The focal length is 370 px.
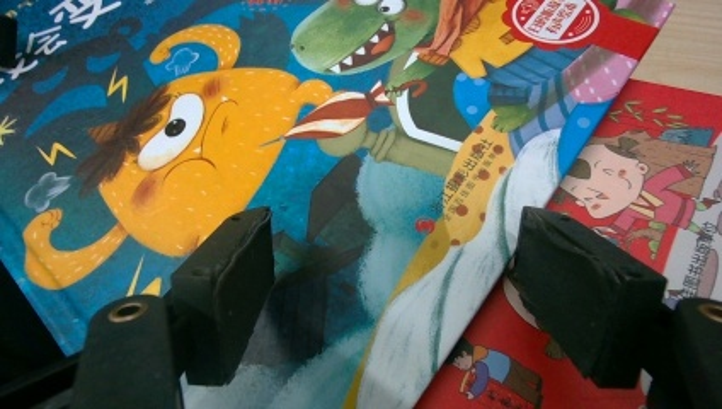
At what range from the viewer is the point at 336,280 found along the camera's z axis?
9.2cm

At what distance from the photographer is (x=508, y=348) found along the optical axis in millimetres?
97

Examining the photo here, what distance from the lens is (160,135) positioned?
133 millimetres

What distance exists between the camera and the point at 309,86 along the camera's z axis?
13.1cm

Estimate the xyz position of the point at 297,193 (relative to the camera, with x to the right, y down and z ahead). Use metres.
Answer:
(-0.018, -0.003, 0.105)

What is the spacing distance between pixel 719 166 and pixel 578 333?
8.3 cm

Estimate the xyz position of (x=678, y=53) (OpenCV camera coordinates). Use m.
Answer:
(0.155, -0.073, 0.179)

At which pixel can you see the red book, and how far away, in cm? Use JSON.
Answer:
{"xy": [647, 171], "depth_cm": 11.2}

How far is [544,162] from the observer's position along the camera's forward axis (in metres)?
0.097

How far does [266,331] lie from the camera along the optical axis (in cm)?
8.9

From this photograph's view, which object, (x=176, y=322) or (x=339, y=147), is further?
(x=339, y=147)

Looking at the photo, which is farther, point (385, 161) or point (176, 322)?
point (385, 161)

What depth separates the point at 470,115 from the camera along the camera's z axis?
0.108 m

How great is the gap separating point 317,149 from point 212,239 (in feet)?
0.160

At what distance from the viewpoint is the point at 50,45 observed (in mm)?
183

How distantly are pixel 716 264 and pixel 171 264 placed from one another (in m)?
0.143

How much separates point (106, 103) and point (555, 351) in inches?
7.33

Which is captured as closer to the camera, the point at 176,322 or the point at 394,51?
the point at 176,322
